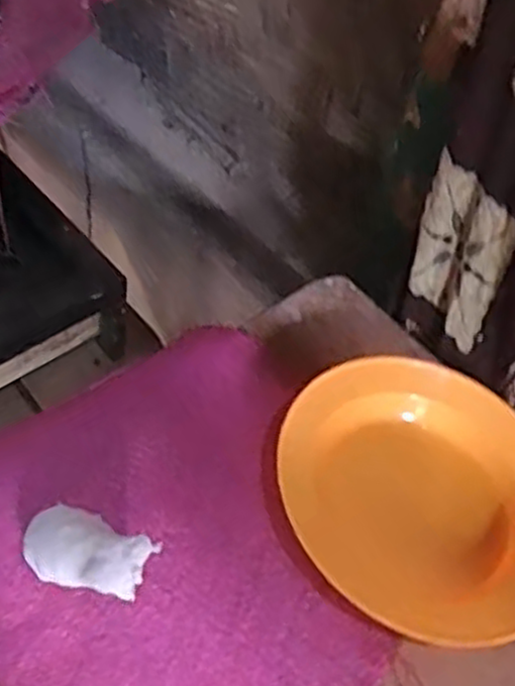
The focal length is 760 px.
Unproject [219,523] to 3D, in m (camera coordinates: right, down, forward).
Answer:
(-0.030, 0.134, 0.594)

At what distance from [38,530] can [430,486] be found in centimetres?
30.3

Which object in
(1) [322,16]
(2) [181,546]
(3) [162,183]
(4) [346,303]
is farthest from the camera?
(3) [162,183]

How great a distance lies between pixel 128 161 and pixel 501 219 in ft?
2.049

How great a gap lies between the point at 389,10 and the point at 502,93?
284 millimetres

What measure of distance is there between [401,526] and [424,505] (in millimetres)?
25

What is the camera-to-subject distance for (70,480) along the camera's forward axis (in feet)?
1.928

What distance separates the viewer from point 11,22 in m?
0.593

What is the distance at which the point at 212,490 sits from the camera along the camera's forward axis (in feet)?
1.997

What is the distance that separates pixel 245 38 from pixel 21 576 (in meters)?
0.719

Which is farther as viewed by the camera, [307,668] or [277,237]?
[277,237]

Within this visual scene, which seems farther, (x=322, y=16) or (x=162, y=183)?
(x=162, y=183)

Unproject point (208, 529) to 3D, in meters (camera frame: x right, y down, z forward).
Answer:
(-0.038, 0.137, 0.590)

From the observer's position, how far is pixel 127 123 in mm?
1066

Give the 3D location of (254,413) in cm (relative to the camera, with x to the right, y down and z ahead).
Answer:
(-0.4, 5.7, 65.3)

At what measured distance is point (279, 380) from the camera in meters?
0.678

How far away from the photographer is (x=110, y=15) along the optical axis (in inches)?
40.41

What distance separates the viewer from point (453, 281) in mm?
678

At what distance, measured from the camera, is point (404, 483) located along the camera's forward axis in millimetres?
634

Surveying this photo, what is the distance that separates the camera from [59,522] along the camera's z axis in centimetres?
53.4

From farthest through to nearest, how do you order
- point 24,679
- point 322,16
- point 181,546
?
point 322,16 → point 181,546 → point 24,679

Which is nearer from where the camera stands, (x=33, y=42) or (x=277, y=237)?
(x=33, y=42)

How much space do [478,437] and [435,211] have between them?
7.24 inches
